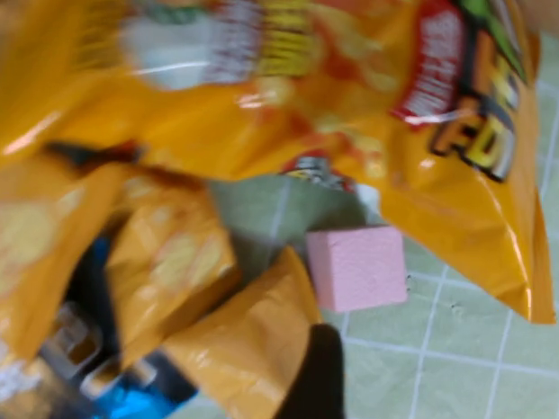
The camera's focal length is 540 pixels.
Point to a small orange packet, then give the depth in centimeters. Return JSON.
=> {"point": [241, 353], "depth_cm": 23.1}
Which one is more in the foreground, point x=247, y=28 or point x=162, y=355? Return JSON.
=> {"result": "point x=247, y=28"}
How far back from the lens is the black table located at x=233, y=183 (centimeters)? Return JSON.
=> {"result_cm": null}
